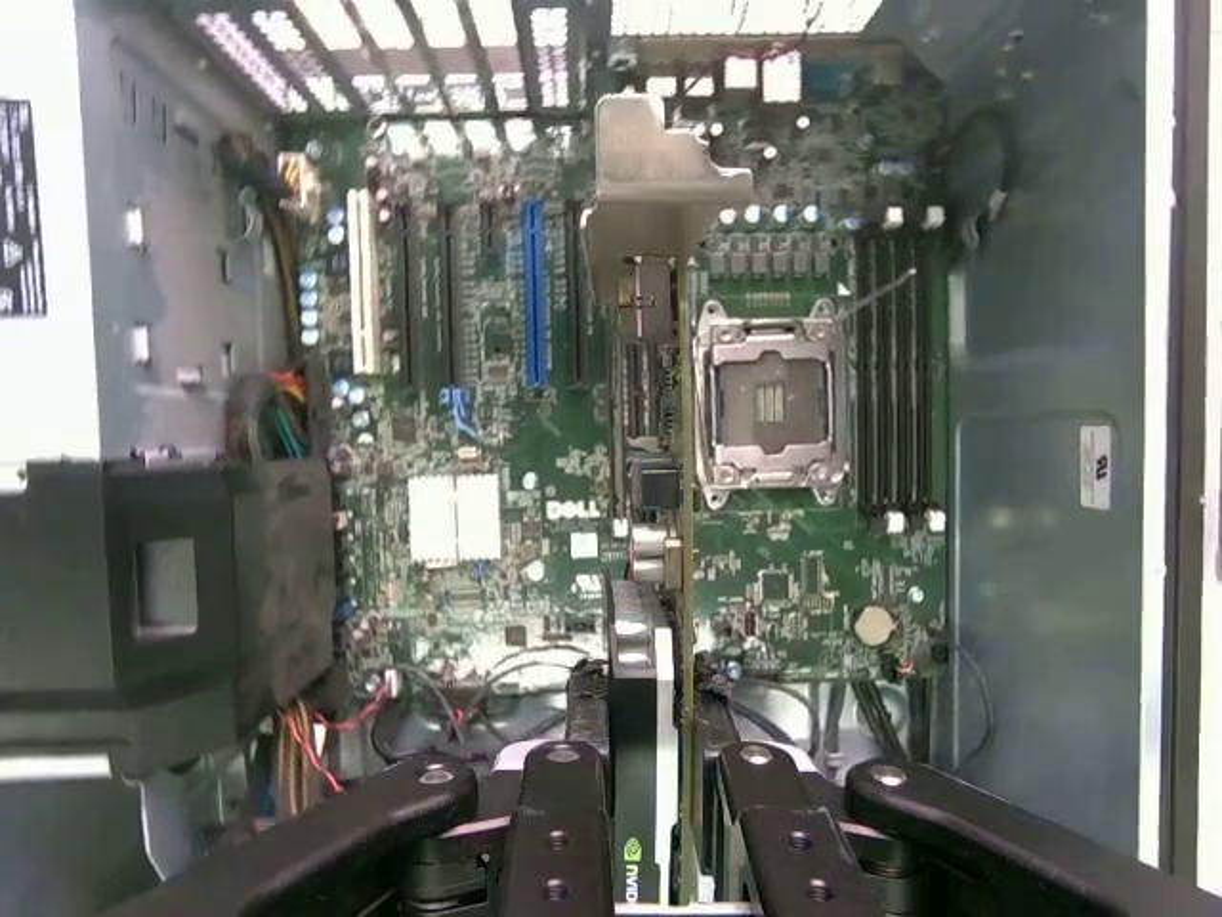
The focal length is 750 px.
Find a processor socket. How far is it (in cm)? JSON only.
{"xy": [770, 373], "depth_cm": 37.3}
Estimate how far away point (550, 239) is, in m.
0.37
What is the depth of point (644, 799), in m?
0.13
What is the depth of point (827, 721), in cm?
40.0
